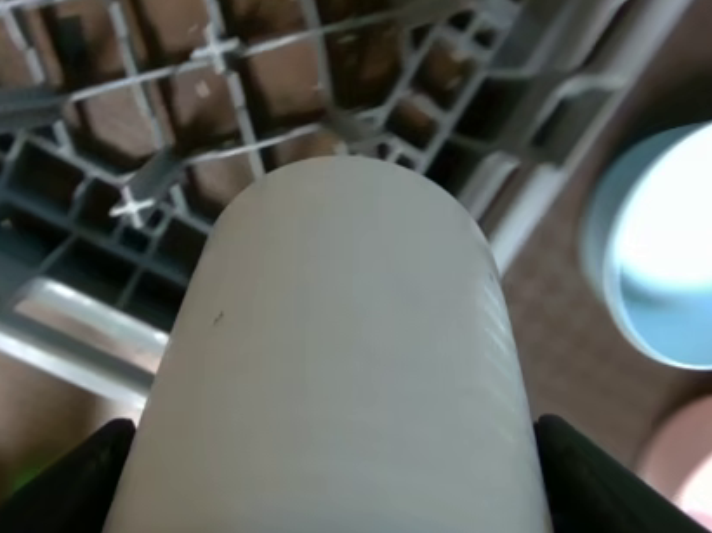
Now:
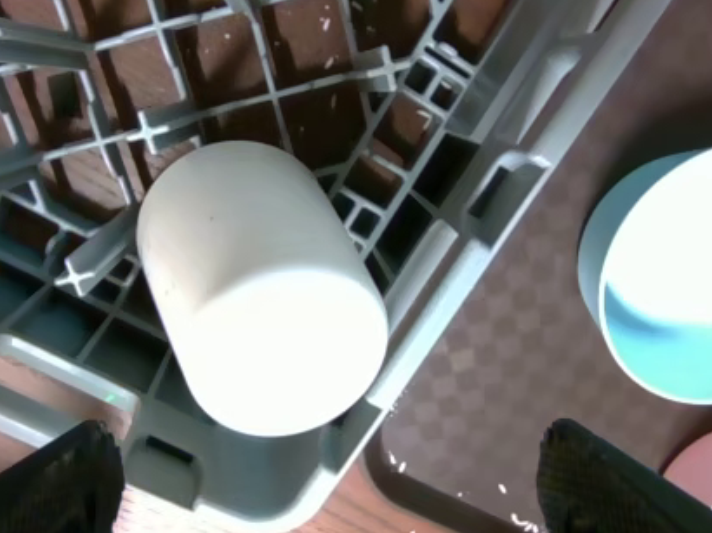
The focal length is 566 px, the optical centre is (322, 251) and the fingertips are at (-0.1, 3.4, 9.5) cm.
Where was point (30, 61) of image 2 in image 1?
out of view
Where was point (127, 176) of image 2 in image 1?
[158, 121]
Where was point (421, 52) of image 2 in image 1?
out of view
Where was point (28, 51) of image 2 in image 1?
out of view
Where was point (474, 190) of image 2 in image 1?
[532, 121]
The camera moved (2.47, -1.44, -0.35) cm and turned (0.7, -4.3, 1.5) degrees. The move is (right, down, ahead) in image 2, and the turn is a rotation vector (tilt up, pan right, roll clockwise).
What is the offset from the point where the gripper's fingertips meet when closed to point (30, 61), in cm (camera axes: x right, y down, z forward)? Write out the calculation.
Same point in image 1: out of view, so can't triangulate
Estimated depth ≈ 18.8 cm
Right of the camera = (x - centre x) * depth / focal length = (30 - 322) * 18.8 / 566 = -9.7 cm
Down from the camera = (y - centre y) * depth / focal length = (61 - 251) * 18.8 / 566 = -6.3 cm
Offset = (right, down, depth) - fingertips = (-9.7, -6.3, 18.8) - (-0.1, 3.4, 9.5) = (-9.6, -9.7, 9.3) cm
If I closed now, would that point be between the fingertips? no
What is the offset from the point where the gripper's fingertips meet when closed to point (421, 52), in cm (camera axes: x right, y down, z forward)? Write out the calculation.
Same point in image 1: out of view, so can't triangulate
Estimated depth ≈ 24.5 cm
Right of the camera = (x - centre x) * depth / focal length = (421 - 322) * 24.5 / 566 = 4.3 cm
Down from the camera = (y - centre y) * depth / focal length = (52 - 251) * 24.5 / 566 = -8.6 cm
Offset = (right, down, depth) - fingertips = (4.3, -8.6, 24.5) - (-0.1, 3.4, 9.5) = (4.4, -12.0, 15.0) cm
If I closed now, would that point be between the fingertips? no
